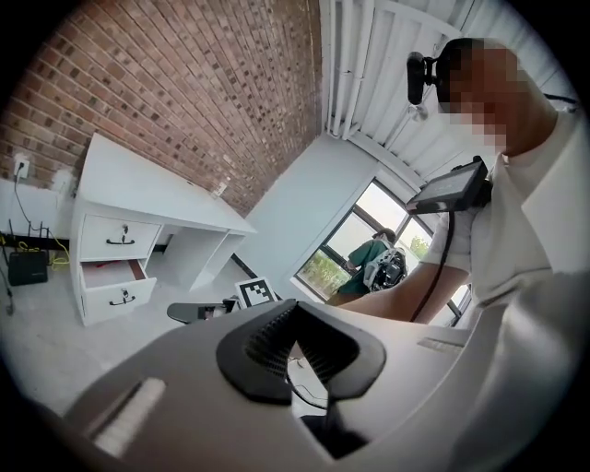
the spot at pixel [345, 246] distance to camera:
2.33 metres.
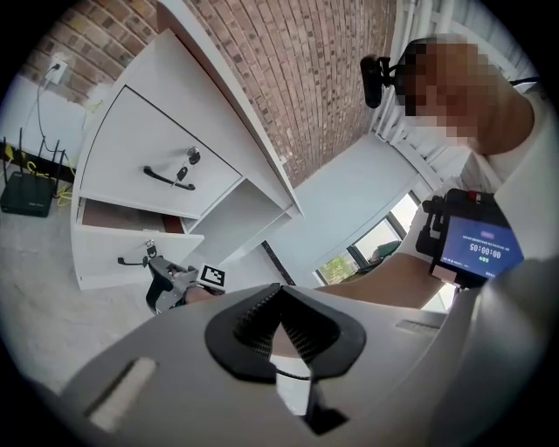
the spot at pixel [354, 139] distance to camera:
1.77 metres.
